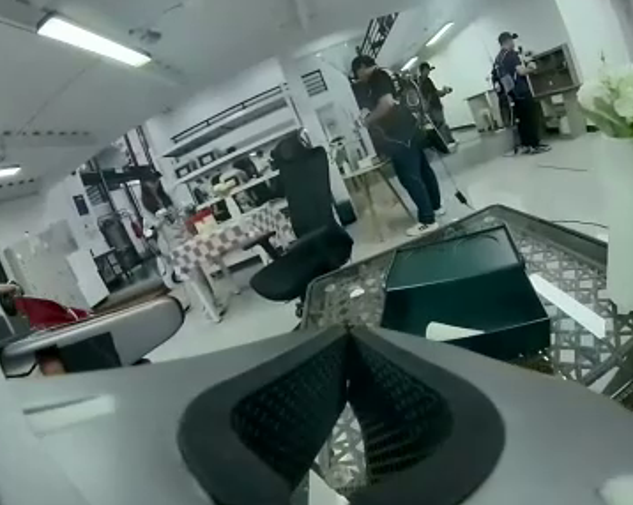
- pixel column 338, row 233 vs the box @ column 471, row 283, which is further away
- Pixel column 338, row 233
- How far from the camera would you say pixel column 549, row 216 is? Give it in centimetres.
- 150.8 centimetres
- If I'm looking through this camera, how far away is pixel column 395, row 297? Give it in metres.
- 0.468 metres
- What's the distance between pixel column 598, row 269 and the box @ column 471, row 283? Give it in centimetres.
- 23.4 centimetres
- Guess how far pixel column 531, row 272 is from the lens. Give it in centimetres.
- 41.2 centimetres
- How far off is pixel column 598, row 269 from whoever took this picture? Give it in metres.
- 0.312 metres
